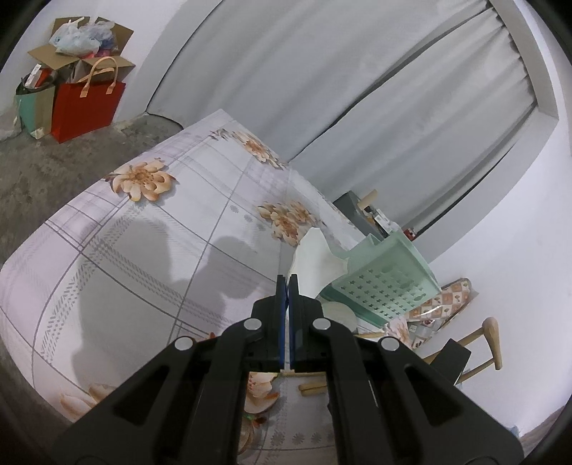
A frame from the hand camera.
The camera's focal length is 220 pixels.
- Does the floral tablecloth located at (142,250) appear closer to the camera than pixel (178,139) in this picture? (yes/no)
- yes
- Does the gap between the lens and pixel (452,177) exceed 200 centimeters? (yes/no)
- no
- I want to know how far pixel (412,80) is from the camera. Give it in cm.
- I'd say 90.0 centimeters.
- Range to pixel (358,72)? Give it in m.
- 0.932 meters or so.
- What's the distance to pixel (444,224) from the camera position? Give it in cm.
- Its depth is about 134.5 centimeters.
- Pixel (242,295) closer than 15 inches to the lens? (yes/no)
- yes
